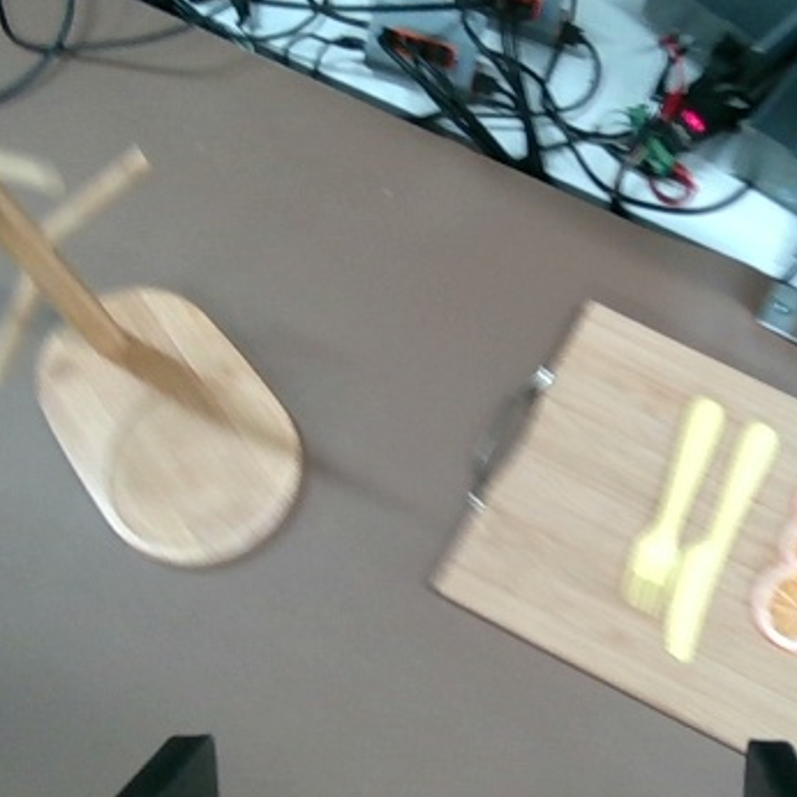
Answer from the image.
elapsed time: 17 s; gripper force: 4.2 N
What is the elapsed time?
The elapsed time is 17 s.
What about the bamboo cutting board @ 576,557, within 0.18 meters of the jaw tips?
no
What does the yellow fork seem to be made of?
It seems to be made of plastic.
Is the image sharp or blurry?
Somewhat blurry
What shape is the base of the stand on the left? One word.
Oval
